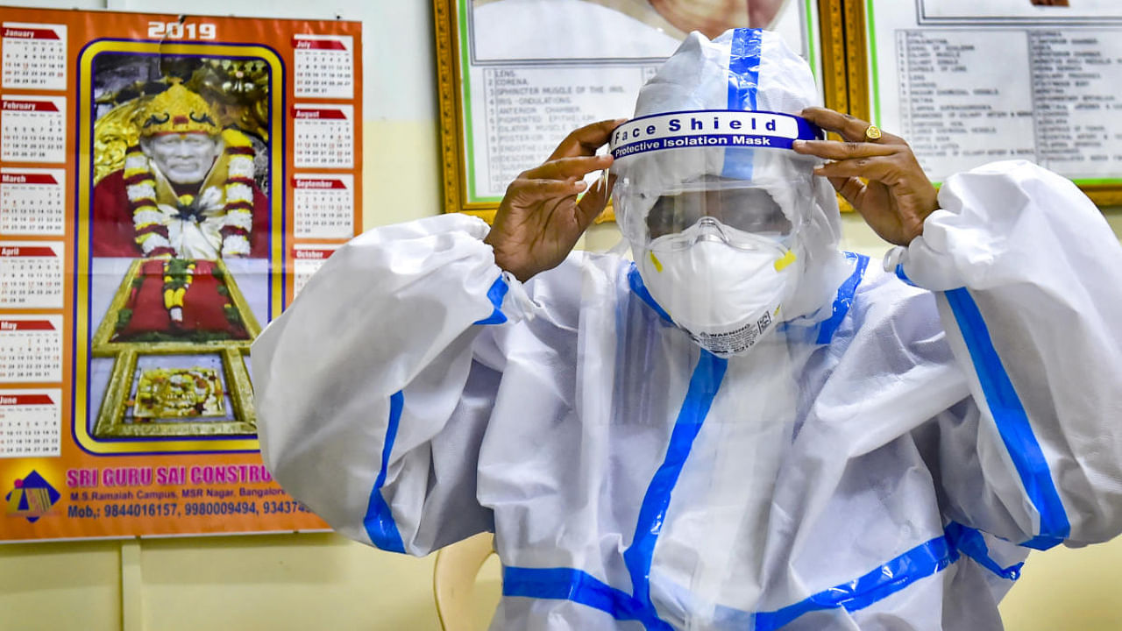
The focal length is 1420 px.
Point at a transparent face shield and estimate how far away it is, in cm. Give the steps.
Location: (713, 179)
Endpoints: (616, 180), (812, 176)
Size in pixels = √((812 - 616)² + (180 - 176)²) = 196 px
Actual size ≈ 18.0 cm
Depth = focal length · actual size / size in pixels = 1420 · 18.0 / 196 = 130.4 cm
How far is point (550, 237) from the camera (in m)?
1.396
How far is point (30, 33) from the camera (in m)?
1.897
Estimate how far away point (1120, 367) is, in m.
1.204
